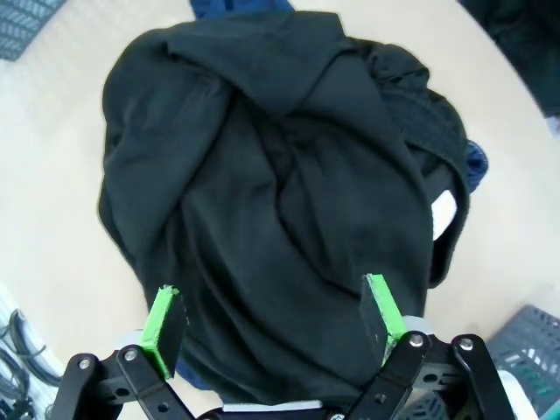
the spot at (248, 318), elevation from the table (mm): 95
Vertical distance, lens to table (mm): 256
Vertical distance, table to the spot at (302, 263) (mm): 99
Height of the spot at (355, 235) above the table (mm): 104
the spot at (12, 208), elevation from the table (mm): 0
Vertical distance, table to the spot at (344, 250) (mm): 104
